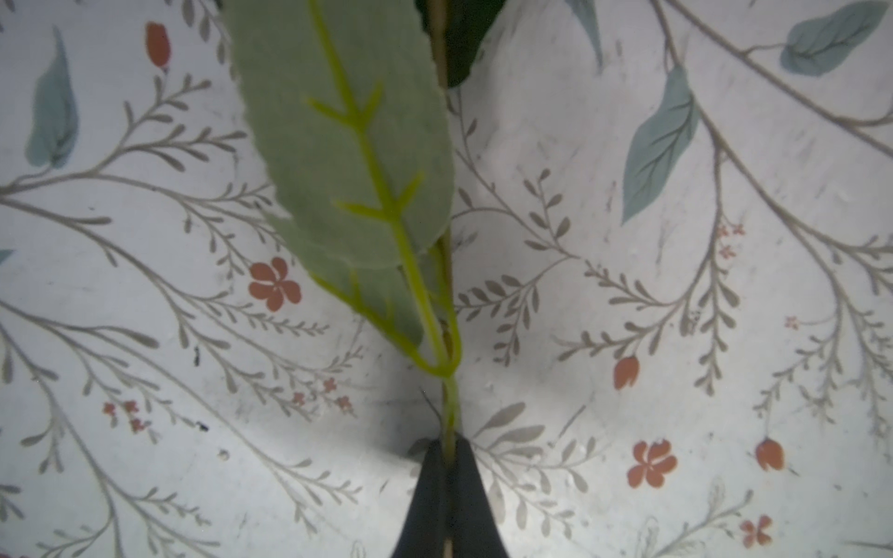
Q1. Hey, how wide's the leaf at (x=662, y=138) (mm)?
A1. I'd say 14 mm.

Q2. Estimate how far from the lens the leaf at (x=662, y=138) is. (in mm)
A2. 87 mm.

